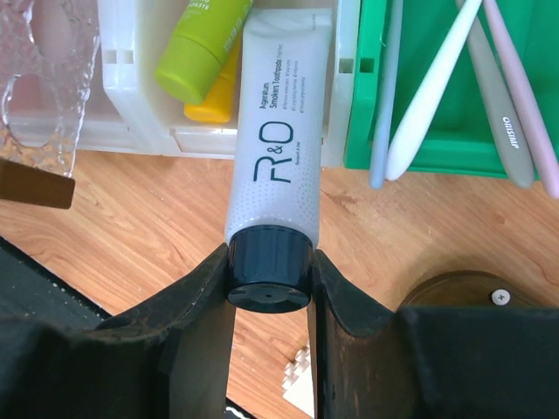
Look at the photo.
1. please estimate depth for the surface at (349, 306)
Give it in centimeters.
8.5 centimeters
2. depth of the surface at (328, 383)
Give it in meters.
0.091 meters
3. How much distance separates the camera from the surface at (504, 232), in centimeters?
26.4 centimeters
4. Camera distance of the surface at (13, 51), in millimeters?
186 millimeters
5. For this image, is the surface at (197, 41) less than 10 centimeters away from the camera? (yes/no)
no
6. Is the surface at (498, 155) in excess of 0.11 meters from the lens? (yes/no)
yes
